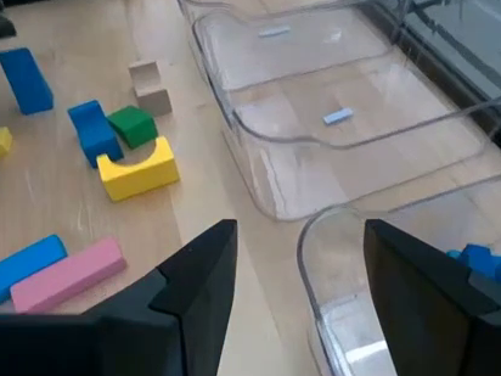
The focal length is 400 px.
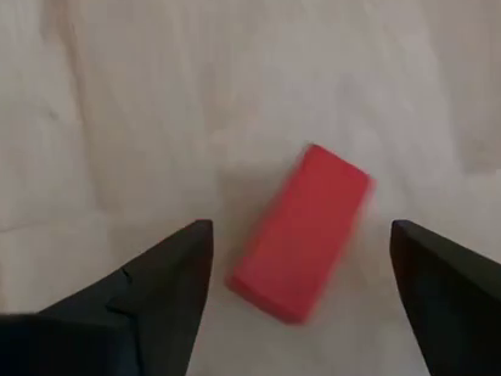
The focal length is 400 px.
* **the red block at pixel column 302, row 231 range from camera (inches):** 5.3
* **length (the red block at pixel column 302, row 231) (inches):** 2.3
